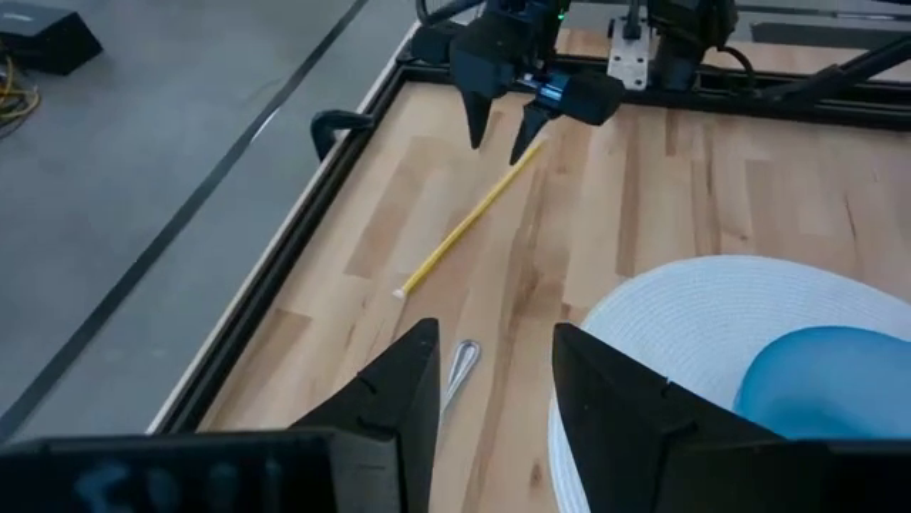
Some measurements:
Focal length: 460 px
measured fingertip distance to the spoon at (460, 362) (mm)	298
